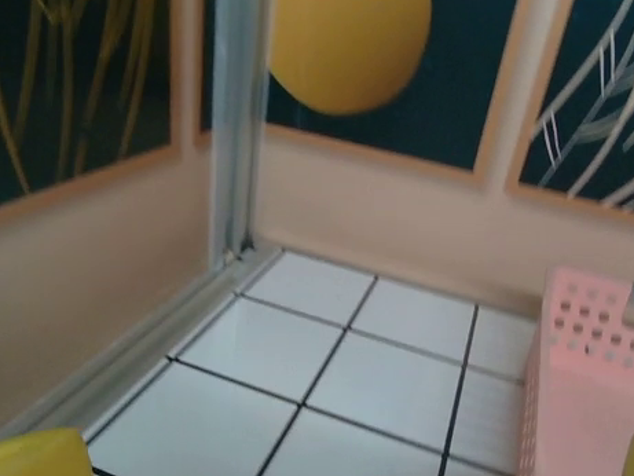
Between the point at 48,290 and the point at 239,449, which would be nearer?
the point at 239,449

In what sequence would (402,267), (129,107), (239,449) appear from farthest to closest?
1. (402,267)
2. (129,107)
3. (239,449)

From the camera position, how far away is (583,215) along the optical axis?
48.1 centimetres

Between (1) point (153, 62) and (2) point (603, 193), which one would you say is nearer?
(1) point (153, 62)

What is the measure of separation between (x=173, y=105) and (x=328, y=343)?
23.9cm

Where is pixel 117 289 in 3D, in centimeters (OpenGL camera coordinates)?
(-15.5, -4.0, -43.1)

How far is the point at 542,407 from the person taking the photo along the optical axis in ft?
0.912

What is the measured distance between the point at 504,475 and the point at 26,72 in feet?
1.237

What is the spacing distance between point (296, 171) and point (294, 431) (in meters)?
0.299

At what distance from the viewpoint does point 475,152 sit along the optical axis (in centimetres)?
49.8

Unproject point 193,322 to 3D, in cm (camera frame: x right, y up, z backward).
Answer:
(-9.8, -6.7, -43.7)

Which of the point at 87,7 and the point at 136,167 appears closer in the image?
the point at 87,7

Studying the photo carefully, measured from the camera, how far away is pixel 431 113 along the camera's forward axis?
500mm

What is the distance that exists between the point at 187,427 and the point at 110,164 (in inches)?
7.99

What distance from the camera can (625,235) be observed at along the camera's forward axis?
474 millimetres

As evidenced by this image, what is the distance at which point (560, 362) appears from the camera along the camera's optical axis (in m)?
0.427

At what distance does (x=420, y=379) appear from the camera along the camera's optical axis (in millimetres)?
402

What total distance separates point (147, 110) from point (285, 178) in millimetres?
174

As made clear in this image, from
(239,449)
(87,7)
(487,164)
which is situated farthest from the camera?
(487,164)

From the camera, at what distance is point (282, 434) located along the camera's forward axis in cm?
34.1

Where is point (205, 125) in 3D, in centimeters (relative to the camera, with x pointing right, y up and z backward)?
(-10.5, 10.6, -52.6)

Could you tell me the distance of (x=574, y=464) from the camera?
33.5 centimetres

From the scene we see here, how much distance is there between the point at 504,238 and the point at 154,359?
0.333 metres
